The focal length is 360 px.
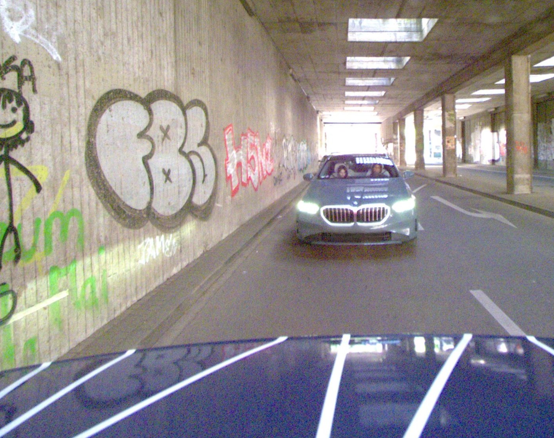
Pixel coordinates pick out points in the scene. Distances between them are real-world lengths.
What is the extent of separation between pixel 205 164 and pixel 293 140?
32.3 feet

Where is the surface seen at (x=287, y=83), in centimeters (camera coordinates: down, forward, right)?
(-518, 1336, 42)

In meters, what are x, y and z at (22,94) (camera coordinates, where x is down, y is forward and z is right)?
(-0.85, 2.67, -1.66)

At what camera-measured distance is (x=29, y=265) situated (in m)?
2.88

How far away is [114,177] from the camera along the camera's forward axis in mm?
3695

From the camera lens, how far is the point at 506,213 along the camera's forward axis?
317 inches

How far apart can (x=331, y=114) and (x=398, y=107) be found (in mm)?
8167

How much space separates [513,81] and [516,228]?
5.03 meters

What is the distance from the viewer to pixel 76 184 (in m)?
3.24

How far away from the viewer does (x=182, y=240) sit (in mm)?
5105

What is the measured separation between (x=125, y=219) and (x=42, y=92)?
1425 mm

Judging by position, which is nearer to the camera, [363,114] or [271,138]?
[271,138]

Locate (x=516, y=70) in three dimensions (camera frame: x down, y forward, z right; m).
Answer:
(-4.15, 8.67, 6.86)

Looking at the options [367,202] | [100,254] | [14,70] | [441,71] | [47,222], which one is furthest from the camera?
[441,71]

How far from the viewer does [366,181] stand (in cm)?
734

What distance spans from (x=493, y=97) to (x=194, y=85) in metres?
22.0

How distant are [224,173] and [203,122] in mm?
1198

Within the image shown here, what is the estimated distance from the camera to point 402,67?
1318 cm

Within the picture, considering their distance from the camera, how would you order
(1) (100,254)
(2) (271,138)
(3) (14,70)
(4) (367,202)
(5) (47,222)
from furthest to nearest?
(2) (271,138) → (4) (367,202) → (1) (100,254) → (5) (47,222) → (3) (14,70)

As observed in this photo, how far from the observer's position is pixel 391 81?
54.5 ft

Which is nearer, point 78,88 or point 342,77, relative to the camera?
point 78,88

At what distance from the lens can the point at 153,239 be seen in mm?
4440
